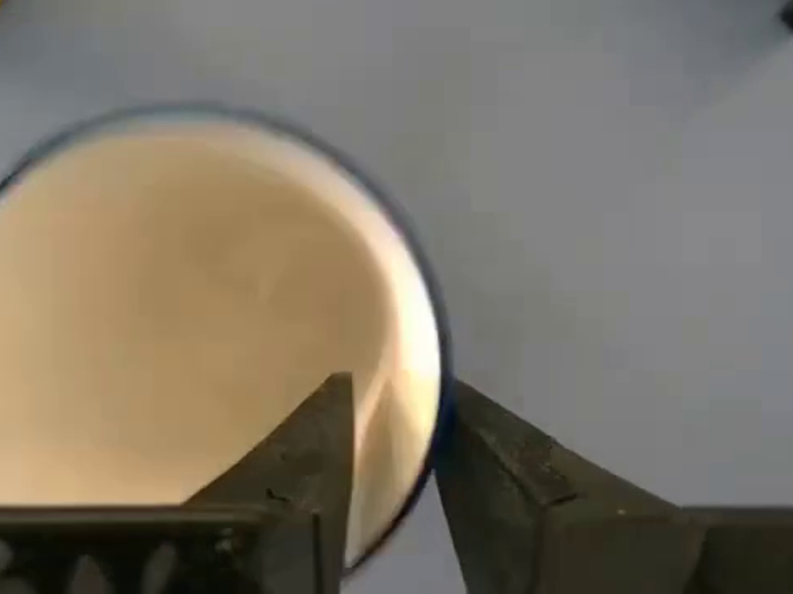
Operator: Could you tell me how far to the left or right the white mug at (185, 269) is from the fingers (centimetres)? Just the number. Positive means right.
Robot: -5
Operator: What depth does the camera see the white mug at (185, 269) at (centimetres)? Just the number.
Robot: 13
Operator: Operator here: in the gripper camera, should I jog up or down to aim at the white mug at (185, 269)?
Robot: up
